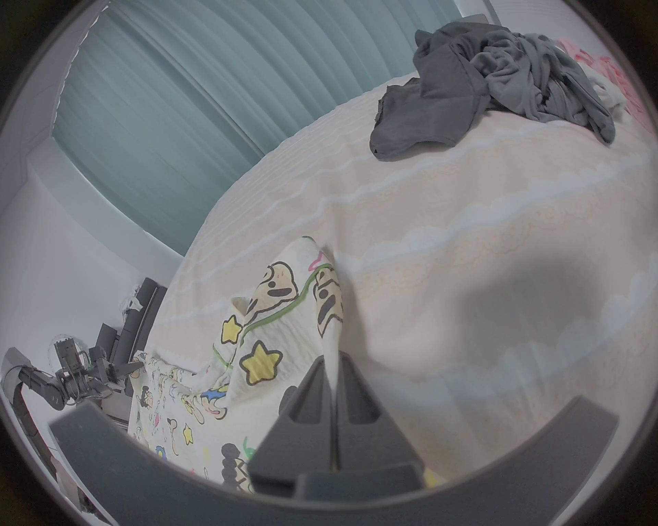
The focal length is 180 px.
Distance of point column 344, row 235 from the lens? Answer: Approximately 126 millimetres.
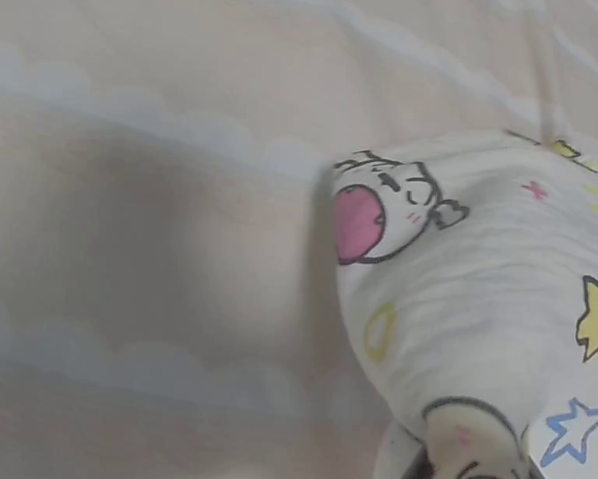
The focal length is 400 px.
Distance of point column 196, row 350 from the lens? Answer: Approximately 129 millimetres.
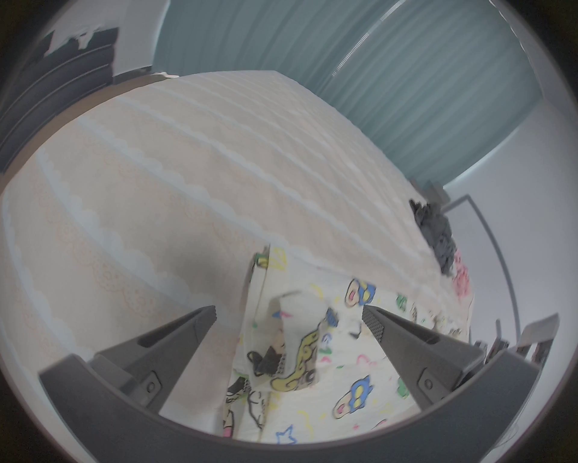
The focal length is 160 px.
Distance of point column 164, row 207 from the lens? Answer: Approximately 107 millimetres.
